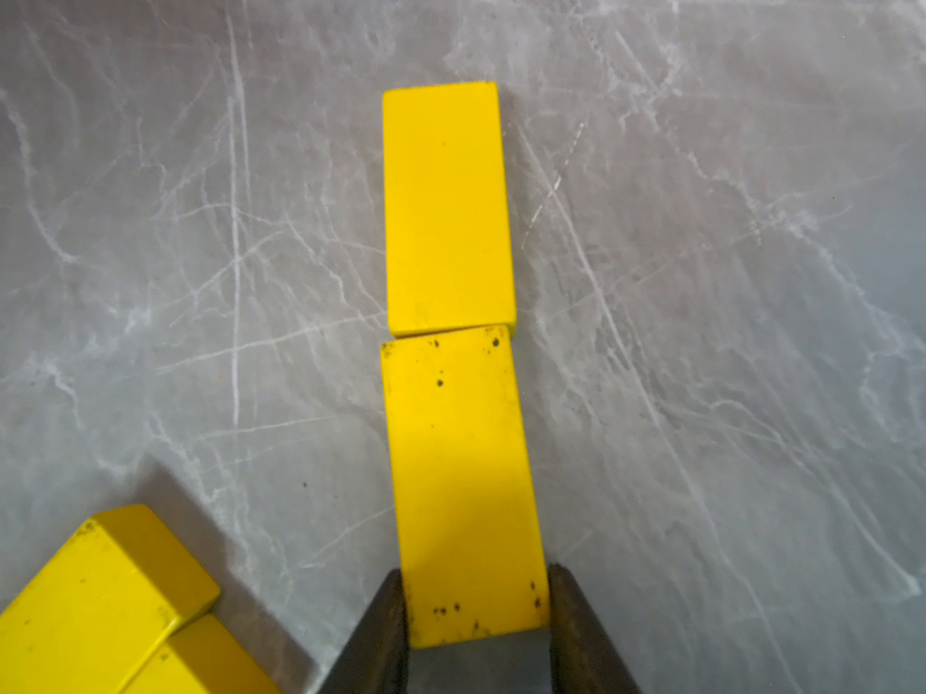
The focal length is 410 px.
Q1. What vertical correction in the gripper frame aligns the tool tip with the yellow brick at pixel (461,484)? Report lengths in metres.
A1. Up 0.024 metres.

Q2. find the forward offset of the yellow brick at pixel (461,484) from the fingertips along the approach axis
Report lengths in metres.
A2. Approximately 0.007 metres.

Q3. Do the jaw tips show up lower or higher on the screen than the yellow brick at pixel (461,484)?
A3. Lower.

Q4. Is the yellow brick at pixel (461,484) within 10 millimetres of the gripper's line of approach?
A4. No

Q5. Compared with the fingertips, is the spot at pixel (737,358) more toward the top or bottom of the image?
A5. Top.

